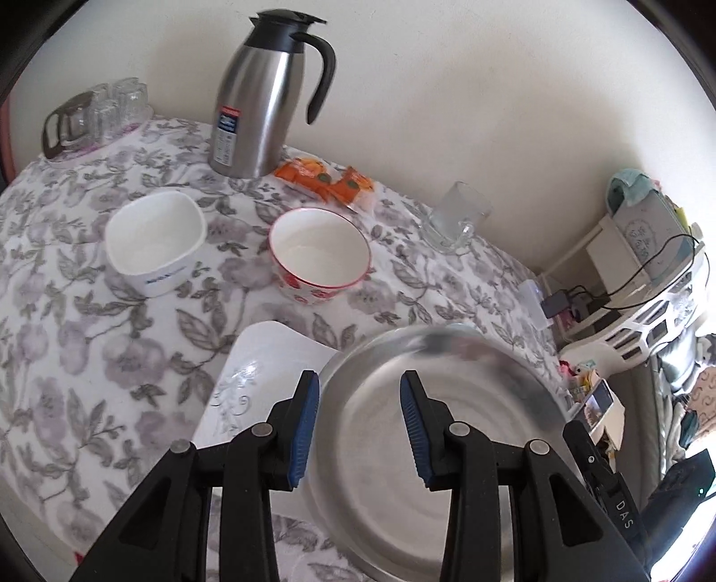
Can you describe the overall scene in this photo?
A gripper with dark jaws is over a table covered with a floral cloth, next to a large round metal tray. Bowls, a tall metal jug, packets and clear glassware are set out on the table. A white chair with things piled on it stands to the right.
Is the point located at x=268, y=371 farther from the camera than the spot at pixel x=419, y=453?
yes
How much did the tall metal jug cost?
The photo can't show that.
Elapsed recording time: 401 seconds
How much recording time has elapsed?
401 seconds
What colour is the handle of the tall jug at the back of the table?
Black
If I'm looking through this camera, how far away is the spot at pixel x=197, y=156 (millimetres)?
359 mm
